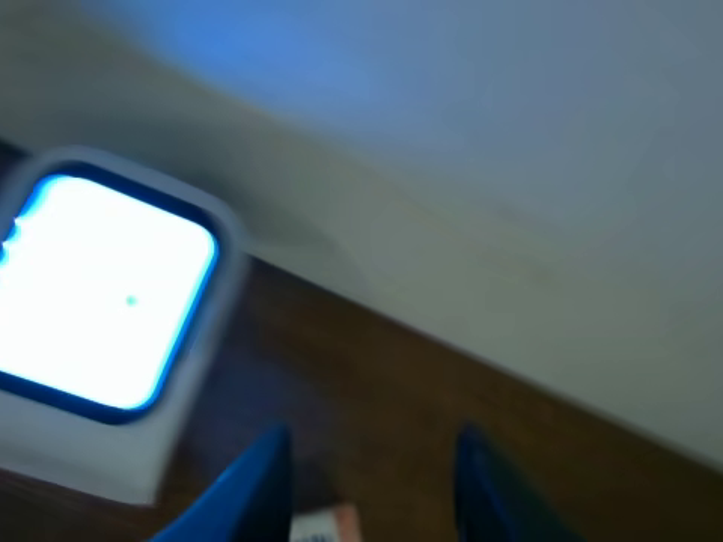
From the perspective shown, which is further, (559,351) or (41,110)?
(559,351)

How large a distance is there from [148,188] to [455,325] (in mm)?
180

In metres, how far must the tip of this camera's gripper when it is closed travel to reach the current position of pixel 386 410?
0.189

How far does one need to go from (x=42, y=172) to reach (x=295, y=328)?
146 mm

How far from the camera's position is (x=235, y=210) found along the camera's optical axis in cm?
25.8

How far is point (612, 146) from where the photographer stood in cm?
16.2

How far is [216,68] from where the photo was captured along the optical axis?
0.186 metres

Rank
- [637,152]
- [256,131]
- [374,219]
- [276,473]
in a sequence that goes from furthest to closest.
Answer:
[374,219] → [256,131] → [637,152] → [276,473]

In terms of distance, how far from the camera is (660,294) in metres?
0.212

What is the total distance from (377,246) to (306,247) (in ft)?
0.142

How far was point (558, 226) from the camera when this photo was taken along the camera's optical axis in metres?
0.199

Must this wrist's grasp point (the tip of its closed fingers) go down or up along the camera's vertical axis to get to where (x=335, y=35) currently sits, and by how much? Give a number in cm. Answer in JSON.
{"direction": "up", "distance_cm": 11.2}

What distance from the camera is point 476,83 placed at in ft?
0.523

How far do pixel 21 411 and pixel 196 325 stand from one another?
0.064 metres

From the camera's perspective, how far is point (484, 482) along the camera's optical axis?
2.71 inches

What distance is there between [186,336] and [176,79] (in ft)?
0.339

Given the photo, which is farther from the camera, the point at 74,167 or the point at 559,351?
the point at 559,351

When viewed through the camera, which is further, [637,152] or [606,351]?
[606,351]

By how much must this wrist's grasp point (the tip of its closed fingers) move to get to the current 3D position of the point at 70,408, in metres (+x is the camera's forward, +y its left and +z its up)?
(0.076, 0.103, -0.014)

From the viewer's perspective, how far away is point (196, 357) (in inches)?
7.29

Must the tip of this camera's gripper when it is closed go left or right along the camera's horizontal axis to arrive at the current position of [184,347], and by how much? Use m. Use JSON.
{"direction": "left", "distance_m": 0.067}

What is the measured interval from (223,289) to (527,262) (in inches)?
5.27

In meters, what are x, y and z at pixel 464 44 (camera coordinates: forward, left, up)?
(0.150, -0.032, 0.070)

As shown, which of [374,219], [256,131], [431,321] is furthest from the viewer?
[431,321]

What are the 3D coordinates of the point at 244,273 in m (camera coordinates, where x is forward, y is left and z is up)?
(0.285, 0.068, -0.001)

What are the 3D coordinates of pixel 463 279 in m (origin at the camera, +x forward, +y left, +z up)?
(0.247, -0.051, -0.004)

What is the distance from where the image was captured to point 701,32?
0.419ft
